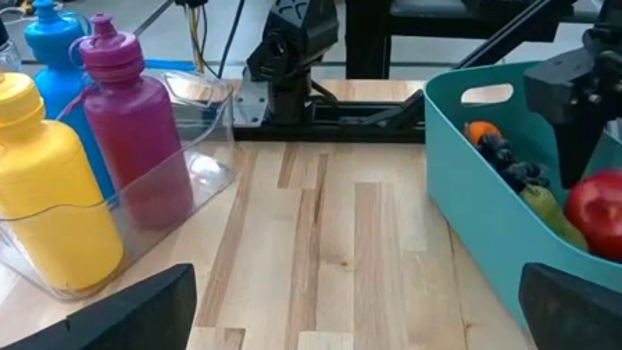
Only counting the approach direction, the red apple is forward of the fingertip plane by 24.4 cm.
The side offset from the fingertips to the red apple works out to 23.3 cm to the right.
